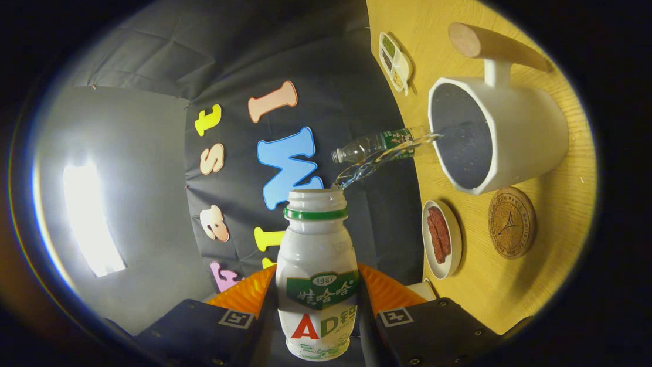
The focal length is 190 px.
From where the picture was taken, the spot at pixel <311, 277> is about 0.089 metres away.
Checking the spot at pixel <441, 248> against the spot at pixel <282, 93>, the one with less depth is the spot at pixel <441, 248>.
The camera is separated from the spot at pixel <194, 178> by 1.000 metres.
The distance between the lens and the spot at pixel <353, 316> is 0.100 metres.
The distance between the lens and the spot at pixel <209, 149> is 0.961 metres.
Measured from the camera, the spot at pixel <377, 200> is 0.669 metres away.
